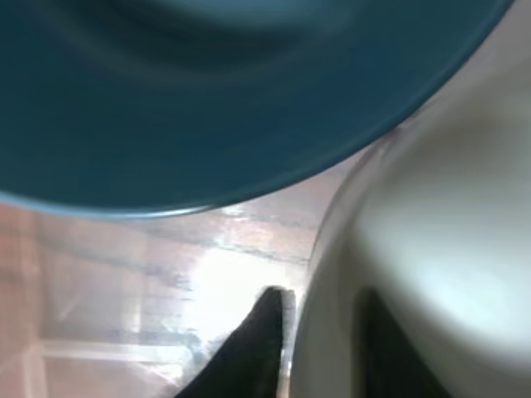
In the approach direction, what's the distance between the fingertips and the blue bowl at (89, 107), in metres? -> About 0.044 metres.
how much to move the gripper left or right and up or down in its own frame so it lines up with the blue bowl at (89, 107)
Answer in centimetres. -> The gripper should go 5.7 centimetres left and 2.9 centimetres up.
